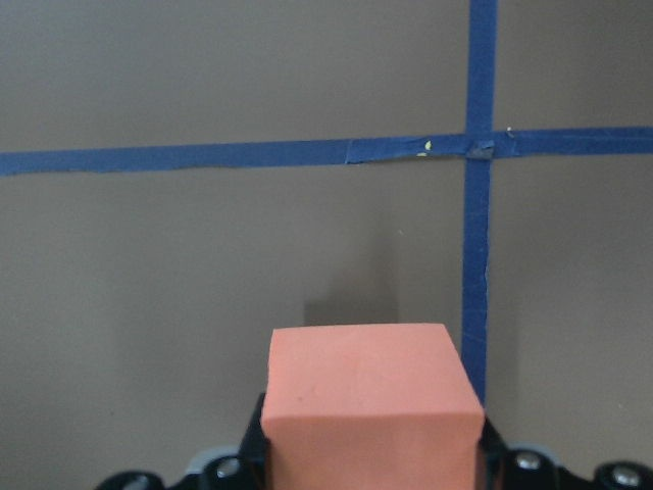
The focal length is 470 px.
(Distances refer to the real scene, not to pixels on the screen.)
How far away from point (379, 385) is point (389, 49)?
0.407ft

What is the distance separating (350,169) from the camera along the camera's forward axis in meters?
0.188

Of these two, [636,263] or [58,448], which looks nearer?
[636,263]

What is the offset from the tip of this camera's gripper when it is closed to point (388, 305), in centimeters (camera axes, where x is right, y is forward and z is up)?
(1.2, 3.2, 3.4)

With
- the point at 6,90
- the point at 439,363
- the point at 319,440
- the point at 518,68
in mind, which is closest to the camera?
the point at 319,440

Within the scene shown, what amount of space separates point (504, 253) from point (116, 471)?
195 mm

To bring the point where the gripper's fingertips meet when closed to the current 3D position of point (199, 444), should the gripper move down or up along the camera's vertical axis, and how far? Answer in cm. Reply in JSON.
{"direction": "down", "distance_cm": 2.9}

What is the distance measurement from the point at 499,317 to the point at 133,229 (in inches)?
6.11

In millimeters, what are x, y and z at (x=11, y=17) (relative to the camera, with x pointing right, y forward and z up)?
(-132, 196, 96)

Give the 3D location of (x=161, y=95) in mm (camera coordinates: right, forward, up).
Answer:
(-68, 193, 62)

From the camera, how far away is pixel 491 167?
0.182 m

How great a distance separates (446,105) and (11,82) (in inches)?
7.11

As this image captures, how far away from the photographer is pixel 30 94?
0.653 feet

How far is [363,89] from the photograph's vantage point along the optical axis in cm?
18.4

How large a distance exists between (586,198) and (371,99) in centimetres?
9.0

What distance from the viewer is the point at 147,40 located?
0.626 ft

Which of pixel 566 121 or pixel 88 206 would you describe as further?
pixel 88 206

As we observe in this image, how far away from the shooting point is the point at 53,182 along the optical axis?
0.664 ft

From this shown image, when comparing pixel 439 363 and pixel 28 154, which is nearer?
pixel 439 363

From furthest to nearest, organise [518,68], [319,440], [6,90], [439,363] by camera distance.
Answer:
[6,90]
[518,68]
[439,363]
[319,440]

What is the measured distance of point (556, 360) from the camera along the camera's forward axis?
0.616 ft

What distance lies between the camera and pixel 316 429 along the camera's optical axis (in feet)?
0.412

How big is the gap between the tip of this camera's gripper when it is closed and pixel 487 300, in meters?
0.068

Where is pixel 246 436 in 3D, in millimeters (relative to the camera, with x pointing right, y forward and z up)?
(-22, 128, -51)

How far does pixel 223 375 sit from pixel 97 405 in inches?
2.42

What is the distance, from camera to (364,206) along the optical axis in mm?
189

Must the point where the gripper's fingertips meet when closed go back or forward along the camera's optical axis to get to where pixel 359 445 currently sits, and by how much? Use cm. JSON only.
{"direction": "back", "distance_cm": 3.4}
